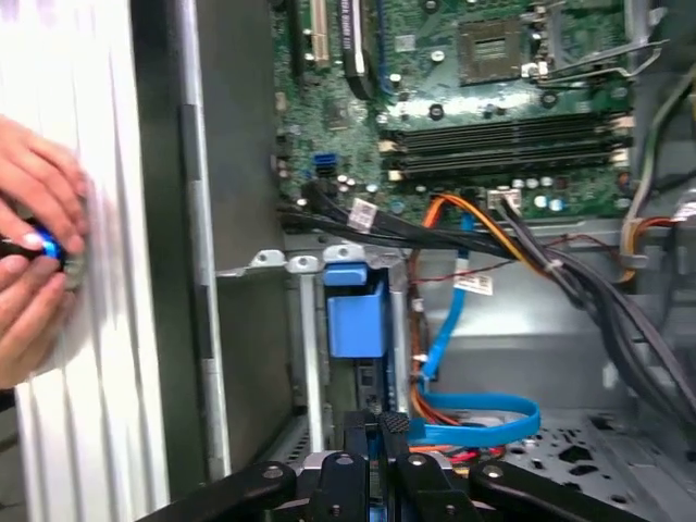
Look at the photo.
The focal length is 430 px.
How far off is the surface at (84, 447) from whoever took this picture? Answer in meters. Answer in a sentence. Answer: The distance from the camera to the surface at (84, 447) is 0.409 meters.
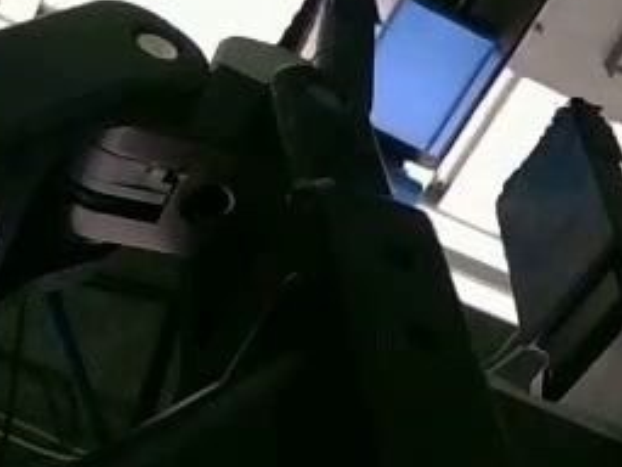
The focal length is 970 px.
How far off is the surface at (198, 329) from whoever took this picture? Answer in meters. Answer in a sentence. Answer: The distance from the camera to the surface at (198, 329) is 0.107 meters.
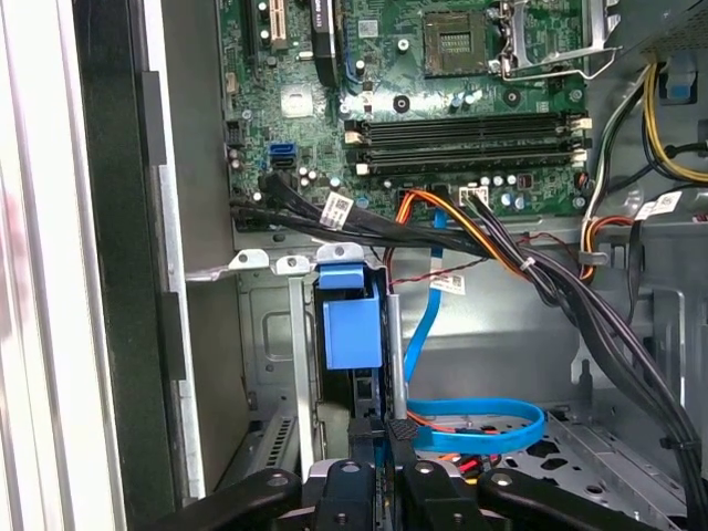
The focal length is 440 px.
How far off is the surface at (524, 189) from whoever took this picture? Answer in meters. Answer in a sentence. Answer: The distance from the camera to the surface at (524, 189) is 0.300 meters.
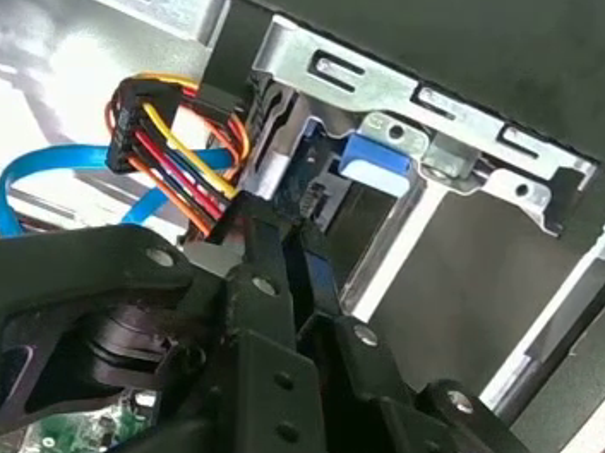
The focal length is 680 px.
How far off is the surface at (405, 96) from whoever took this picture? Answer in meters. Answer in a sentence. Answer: The distance from the camera to the surface at (405, 96) is 0.154 meters.
